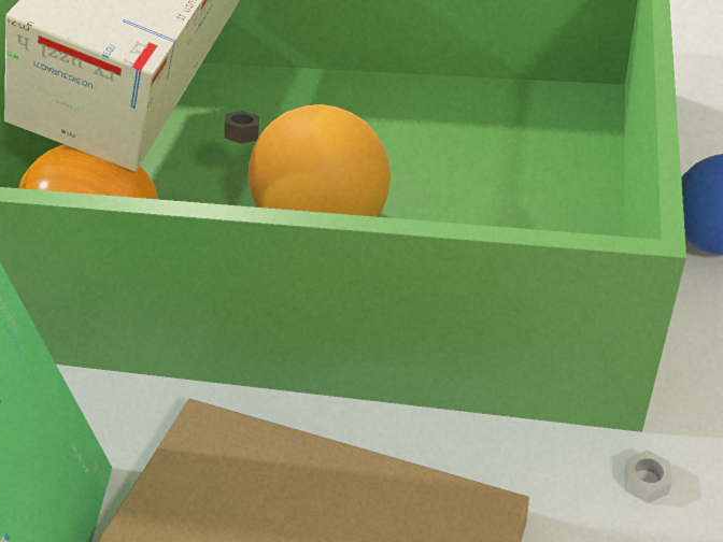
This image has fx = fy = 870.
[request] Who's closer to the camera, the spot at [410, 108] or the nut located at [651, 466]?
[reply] The nut located at [651, 466]
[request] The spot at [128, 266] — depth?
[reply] 40.8 centimeters
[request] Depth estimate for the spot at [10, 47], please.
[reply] 43.9 centimeters
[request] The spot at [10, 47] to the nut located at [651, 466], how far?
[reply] 36.9 centimeters
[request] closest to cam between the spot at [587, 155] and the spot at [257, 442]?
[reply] The spot at [257, 442]
